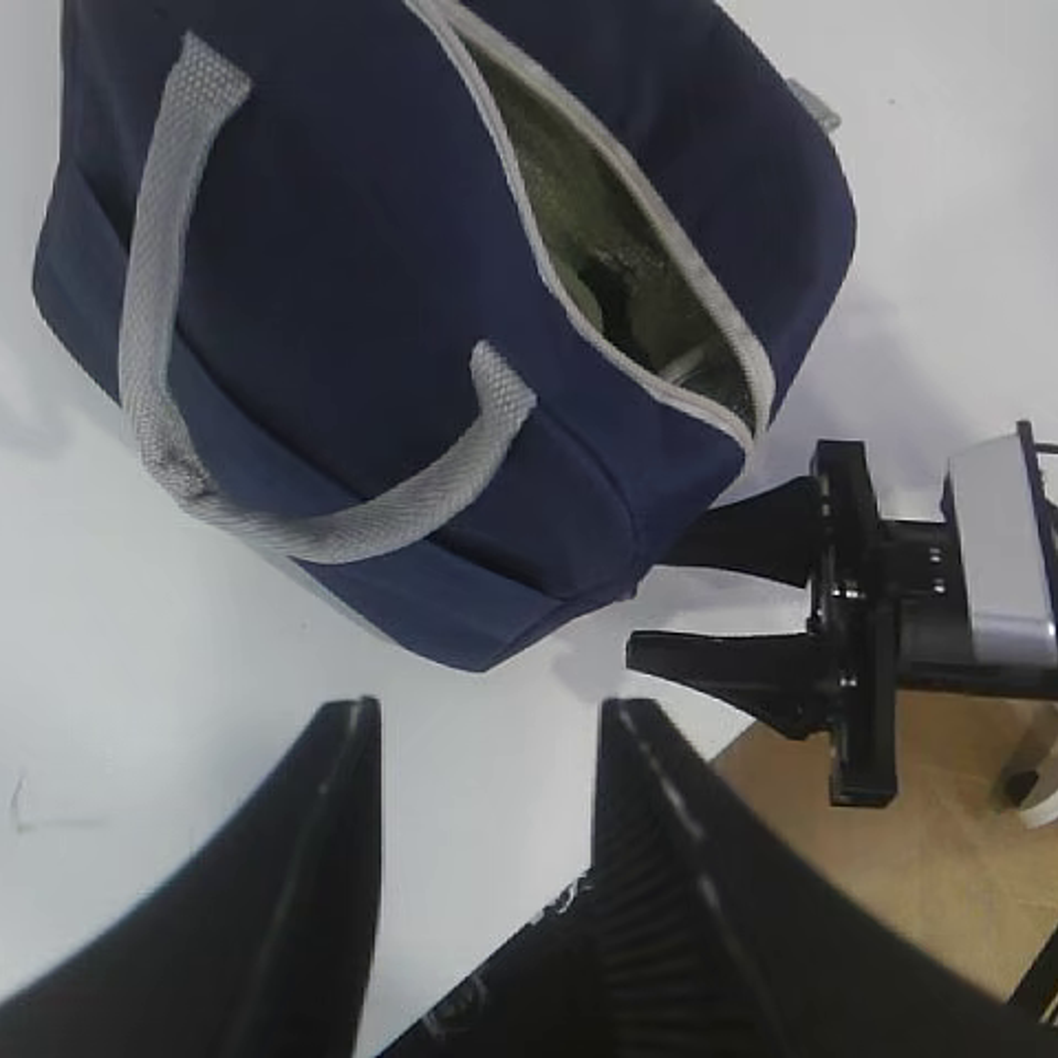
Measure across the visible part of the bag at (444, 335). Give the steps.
Physical size ≈ 27.9 cm
Edges: (58, 335), (812, 335)
Size in the image = 812 - 58 = 754 px
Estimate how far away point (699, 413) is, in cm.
31.0
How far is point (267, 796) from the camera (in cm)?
9.4
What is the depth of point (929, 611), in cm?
31.7
